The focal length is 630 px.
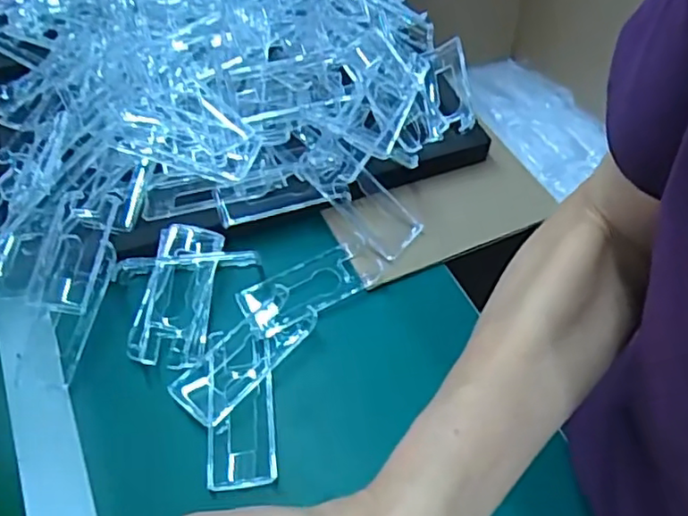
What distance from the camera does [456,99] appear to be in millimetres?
586

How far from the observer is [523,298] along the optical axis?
0.281m

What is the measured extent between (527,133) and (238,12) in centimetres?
60.4

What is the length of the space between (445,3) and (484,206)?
0.633m

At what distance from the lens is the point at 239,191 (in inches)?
20.54

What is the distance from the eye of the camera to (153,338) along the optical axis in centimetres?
45.7

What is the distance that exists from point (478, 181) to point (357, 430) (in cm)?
25.2

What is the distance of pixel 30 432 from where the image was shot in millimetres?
421

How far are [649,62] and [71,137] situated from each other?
46.3cm

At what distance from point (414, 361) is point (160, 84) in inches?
12.61

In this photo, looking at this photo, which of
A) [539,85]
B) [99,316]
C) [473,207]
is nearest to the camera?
[99,316]

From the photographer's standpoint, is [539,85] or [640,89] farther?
[539,85]

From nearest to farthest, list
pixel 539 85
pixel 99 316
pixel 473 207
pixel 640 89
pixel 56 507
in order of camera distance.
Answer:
1. pixel 640 89
2. pixel 56 507
3. pixel 99 316
4. pixel 473 207
5. pixel 539 85

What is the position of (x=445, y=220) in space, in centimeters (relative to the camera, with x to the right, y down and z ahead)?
(8.6, -3.2, 53.6)

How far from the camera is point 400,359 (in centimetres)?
48.3

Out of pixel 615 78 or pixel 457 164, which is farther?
pixel 457 164

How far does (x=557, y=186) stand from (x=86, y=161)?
2.202 ft

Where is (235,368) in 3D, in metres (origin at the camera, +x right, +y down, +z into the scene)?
(-0.077, 0.079, 0.449)

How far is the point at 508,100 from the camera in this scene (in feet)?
3.512

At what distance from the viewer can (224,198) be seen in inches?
20.55

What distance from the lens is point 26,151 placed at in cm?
55.3

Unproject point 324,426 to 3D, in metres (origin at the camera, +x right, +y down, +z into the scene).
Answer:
(-0.014, 0.119, 0.445)
